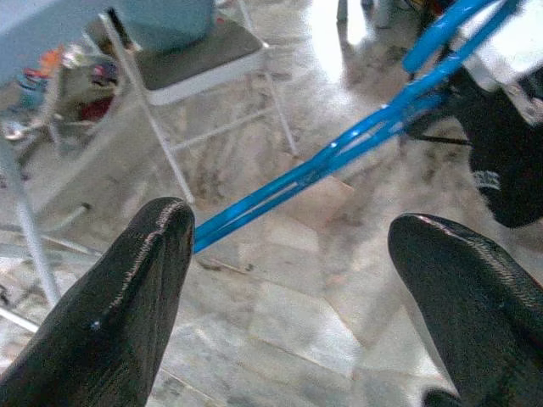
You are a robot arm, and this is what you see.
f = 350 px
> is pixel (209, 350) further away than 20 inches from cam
Yes.
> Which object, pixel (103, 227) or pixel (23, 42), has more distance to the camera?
Pixel (103, 227).
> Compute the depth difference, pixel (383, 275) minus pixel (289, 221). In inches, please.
Approximately -6.0 inches.
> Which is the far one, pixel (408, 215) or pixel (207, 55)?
Pixel (207, 55).
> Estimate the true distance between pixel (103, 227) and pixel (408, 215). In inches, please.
Approximately 48.3 inches.
